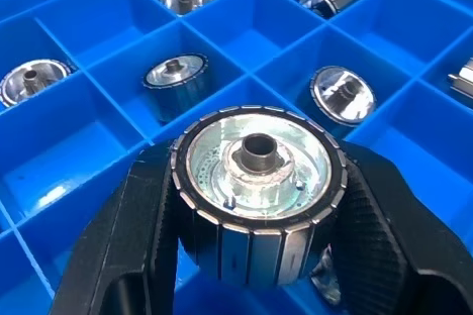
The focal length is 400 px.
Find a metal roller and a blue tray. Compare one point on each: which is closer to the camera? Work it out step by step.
Metal roller: pixel (261, 176), depth ≈ 7.7 cm
Blue tray: pixel (42, 161), depth ≈ 18.0 cm
Comparison: 7.7 < 18.0
Answer: metal roller
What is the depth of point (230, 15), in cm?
21.3
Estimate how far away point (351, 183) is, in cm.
7.7
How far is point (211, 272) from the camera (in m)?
0.08
